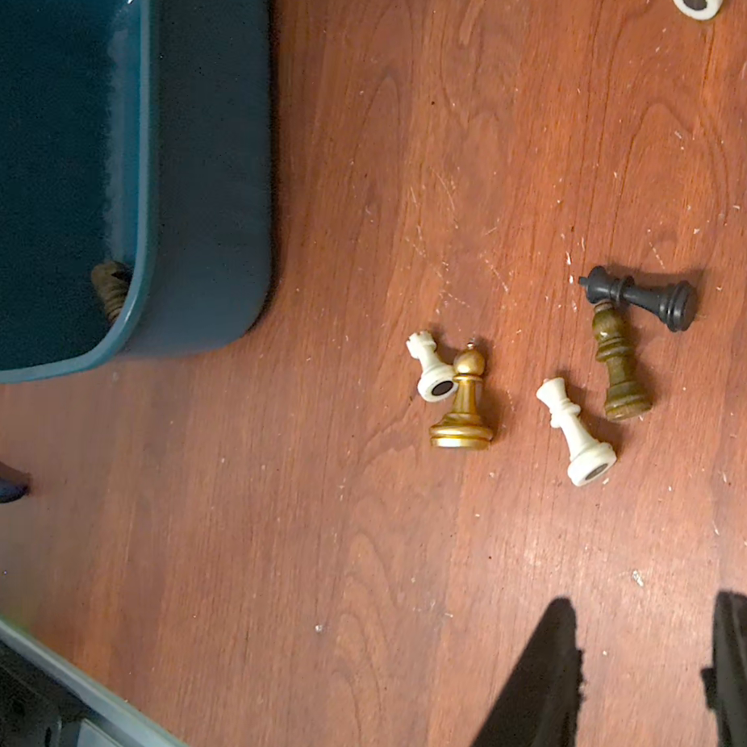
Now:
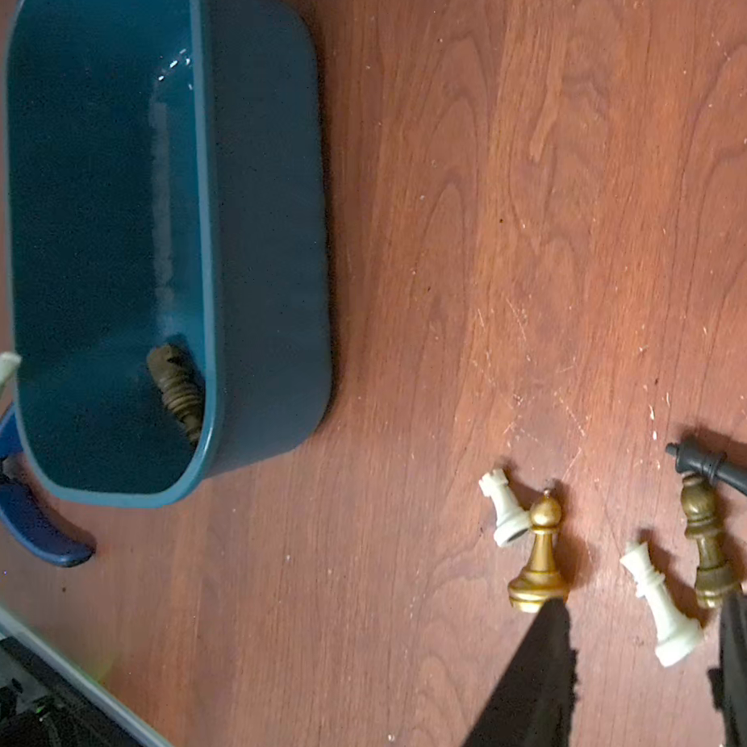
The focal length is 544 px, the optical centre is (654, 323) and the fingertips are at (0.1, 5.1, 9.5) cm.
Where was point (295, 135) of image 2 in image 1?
[241, 37]
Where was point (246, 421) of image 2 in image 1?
[178, 294]
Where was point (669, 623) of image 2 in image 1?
[581, 443]
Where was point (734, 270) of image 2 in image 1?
[640, 116]
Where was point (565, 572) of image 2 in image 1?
[488, 421]
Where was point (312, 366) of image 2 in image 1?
[251, 256]
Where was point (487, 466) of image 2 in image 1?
[415, 331]
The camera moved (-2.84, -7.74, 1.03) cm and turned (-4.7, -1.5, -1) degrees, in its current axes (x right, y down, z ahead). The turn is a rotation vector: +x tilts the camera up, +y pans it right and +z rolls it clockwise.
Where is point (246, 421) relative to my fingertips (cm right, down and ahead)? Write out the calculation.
Same point in image 1: (178, 294)
Lens distortion: small
Without the rotation = (178, 294) rotated by (4.7, 1.5, 1) degrees = (200, 242)
Disparity in y = 242 − 421 = -179 px
Pixels from centre = 242 − 323 = -81 px
Depth = (focal length × move down − pixels from centre × move ahead) / disparity = (544 × (-7.74) − (-81) × 1.03) / (-179) = (-4210.56 − (-83.43)) / (-179) = -4127.13 / (-179) = 23.1 cm
Right of the camera ≈ -17.3 cm
Down from the camera ≈ 3.9 cm
Offset = (right, down, depth) − fingertips = (-17.3, 3.9, 23.1) − (0.1, 5.1, 9.5) = (-17.4, -1.2, 13.6) cm
Between the fingers? no
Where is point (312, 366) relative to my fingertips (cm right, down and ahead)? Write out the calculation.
Same point in image 1: (251, 256)
Lens distortion: small
Without the rotation = (251, 256) rotated by (4.7, 1.5, 1) degrees = (269, 205)
Disparity in y = 205 − 366 = -161 px
Pixels from centre = 205 − 323 = -118 px
Depth = (focal length × move down − pixels from centre × move ahead) / disparity = (544 × (-7.74) − (-118) × 1.03) / (-161) = (-4210.56 − (-121.54)) / (-161) = -4089.02 / (-161) = 25.4 cm
Right of the camera = (x − centre x) × depth / focal length = (312 − 654) × 25.4 / 544 = -16.0 cm
Down from the camera = (y − centre y) × depth / focal length = (366 − 323) × 25.4 / 544 = 2.0 cm
Offset = (right, down, depth) − fingertips = (-16.0, 2.0, 25.4) − (0.1, 5.1, 9.5) = (-16.1, -3.1, 15.9) cm
Between the fingers? no
